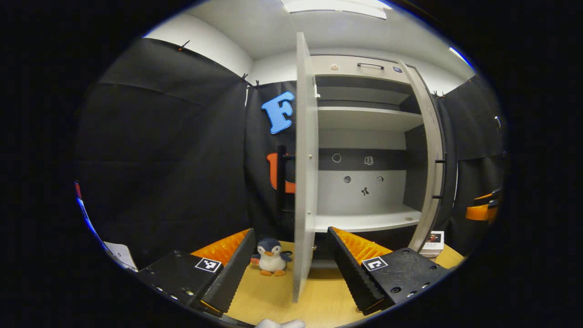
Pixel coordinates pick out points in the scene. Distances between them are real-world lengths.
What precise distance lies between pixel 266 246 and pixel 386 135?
0.852 meters

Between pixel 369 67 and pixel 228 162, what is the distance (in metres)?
1.027

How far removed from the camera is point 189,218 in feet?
2.139

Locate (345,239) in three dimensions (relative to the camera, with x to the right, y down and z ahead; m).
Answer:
(0.053, 0.080, 0.115)

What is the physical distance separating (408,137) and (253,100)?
118.8 centimetres

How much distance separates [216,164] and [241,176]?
0.874 ft

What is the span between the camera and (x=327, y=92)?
1.904ft

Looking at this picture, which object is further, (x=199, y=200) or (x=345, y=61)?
(x=199, y=200)

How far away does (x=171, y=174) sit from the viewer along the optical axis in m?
0.572

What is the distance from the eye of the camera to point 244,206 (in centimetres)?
108.8

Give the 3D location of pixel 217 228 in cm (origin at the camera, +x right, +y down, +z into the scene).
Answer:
(-50.5, 49.0, 83.6)

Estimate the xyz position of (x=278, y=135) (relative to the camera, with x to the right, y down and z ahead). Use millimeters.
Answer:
(-95, -268, 1110)

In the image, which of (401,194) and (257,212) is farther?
(257,212)

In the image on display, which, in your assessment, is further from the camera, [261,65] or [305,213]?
[261,65]

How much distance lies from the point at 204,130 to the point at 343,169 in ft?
2.715

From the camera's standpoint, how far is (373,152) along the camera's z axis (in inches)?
25.10

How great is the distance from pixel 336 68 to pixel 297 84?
0.383m

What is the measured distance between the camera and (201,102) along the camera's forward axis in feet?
2.253

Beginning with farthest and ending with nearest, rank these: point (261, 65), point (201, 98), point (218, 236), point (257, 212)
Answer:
point (261, 65) → point (257, 212) → point (218, 236) → point (201, 98)

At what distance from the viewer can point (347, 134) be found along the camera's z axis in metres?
0.665

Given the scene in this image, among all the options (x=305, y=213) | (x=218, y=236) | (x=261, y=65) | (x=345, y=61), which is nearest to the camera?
(x=305, y=213)

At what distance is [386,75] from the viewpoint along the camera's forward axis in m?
0.361

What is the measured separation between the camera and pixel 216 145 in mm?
854
